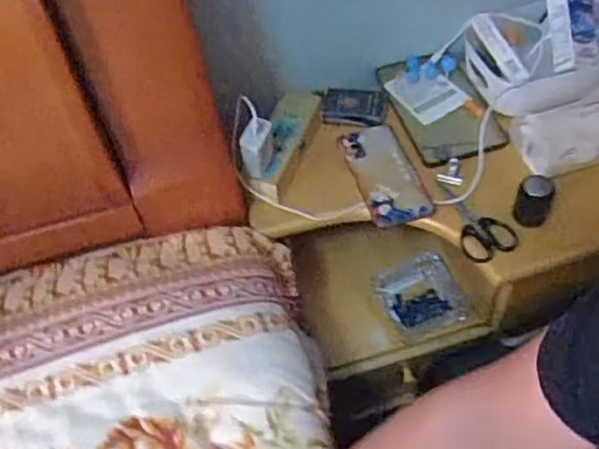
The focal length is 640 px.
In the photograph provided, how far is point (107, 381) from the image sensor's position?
0.638 meters

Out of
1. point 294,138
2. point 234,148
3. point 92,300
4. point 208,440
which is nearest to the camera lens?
point 208,440

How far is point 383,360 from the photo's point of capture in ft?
2.821

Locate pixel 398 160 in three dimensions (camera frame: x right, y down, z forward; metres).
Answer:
(0.127, -0.083, 0.826)

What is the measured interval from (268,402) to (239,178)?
0.923 ft

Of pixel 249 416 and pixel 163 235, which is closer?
pixel 249 416

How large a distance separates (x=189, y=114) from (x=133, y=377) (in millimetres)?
289

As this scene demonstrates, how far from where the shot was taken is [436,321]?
874 millimetres

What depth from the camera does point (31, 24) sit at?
570mm

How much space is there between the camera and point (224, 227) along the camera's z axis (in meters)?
0.770

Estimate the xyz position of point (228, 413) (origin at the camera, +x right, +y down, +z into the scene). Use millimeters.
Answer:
(-69, 184, 625)

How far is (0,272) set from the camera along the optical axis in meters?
0.754

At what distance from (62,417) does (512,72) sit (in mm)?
668

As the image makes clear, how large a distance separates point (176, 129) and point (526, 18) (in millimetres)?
520

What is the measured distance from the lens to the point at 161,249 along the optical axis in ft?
2.467

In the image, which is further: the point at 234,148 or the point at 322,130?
the point at 322,130

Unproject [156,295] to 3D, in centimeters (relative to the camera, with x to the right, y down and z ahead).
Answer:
(-15.2, 7.6, 68.5)

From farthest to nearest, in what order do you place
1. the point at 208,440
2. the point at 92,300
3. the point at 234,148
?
the point at 234,148, the point at 92,300, the point at 208,440

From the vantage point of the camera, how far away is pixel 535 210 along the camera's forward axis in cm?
74.4

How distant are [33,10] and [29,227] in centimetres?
25.5

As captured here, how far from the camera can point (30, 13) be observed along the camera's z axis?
0.566 metres

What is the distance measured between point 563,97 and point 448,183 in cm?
20.8

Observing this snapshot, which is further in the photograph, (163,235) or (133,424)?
(163,235)
